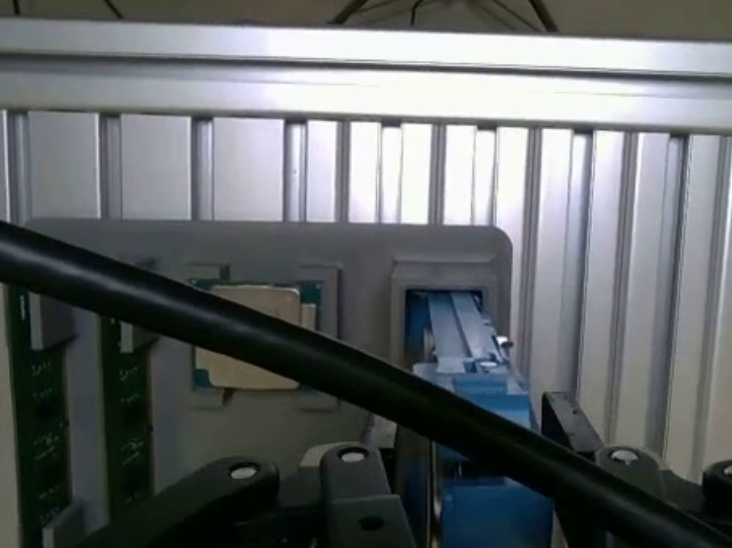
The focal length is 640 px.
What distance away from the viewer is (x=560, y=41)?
252 mm

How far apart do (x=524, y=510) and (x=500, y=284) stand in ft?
0.526

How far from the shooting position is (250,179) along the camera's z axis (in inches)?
10.71

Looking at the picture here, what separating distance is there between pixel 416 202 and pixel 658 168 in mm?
103

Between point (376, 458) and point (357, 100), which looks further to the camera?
point (357, 100)

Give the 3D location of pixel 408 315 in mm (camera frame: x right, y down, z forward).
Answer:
(16, 15, 232)

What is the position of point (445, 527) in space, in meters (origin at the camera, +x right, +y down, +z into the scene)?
(0.014, 0.044, 0.110)

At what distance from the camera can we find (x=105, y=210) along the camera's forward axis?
280 mm

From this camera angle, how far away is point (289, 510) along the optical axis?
3.98 inches

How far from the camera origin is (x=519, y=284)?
0.874ft

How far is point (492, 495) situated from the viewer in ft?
0.354

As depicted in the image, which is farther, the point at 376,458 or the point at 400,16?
the point at 400,16

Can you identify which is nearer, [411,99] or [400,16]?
[411,99]

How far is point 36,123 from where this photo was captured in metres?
0.278

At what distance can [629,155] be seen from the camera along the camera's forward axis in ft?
0.838

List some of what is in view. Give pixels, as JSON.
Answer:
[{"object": "black cable", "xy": [234, 321]}]

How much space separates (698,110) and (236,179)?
19.6 cm

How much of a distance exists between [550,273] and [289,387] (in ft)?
0.388
